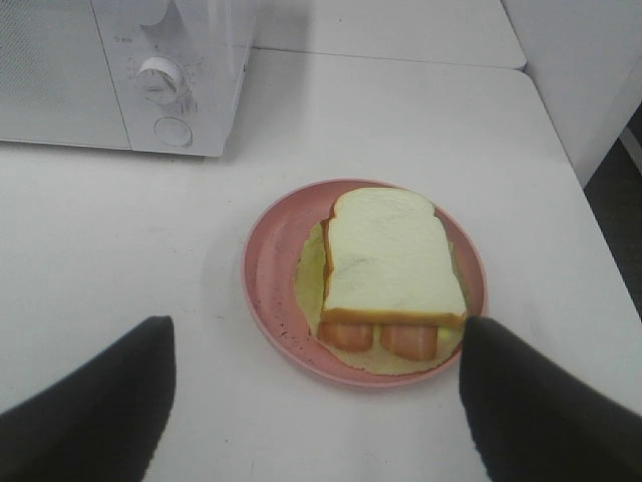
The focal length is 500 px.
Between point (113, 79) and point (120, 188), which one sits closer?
point (113, 79)

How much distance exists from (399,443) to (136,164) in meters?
0.372

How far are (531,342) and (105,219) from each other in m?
0.398

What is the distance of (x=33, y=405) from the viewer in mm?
77

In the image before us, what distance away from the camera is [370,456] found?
35.5 centimetres

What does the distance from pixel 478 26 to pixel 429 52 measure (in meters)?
0.123

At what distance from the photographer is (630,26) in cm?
49.1

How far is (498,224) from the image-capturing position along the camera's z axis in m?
0.513

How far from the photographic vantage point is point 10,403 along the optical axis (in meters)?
0.361

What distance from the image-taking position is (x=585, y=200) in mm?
548

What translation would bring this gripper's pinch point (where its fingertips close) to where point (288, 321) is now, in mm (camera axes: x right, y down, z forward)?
(-27, 51, 291)

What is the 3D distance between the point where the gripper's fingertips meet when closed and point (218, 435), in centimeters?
27.4

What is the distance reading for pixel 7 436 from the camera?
6.9cm

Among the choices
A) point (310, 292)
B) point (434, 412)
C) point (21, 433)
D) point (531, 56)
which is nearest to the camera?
point (21, 433)

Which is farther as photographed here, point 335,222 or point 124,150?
point 124,150

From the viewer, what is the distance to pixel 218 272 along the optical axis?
0.447 m

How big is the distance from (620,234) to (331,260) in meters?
1.442

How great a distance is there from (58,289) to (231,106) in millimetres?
246

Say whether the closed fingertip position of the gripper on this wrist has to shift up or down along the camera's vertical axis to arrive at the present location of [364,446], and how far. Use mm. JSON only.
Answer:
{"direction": "down", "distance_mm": 128}

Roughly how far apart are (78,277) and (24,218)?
9.3 cm

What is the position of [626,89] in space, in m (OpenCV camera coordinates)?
(0.305, -0.132, 0.506)

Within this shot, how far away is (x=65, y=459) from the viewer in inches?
2.70

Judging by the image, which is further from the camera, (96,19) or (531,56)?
(531,56)

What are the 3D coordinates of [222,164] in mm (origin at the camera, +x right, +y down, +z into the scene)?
(-107, -62, 539)

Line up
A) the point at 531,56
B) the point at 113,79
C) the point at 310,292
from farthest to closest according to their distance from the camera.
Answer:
the point at 531,56 > the point at 113,79 > the point at 310,292

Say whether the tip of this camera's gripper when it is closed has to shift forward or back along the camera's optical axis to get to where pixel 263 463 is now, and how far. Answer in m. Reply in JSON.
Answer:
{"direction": "forward", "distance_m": 0.226}

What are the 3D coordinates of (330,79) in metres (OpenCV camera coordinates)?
(0.012, -0.186, 0.660)
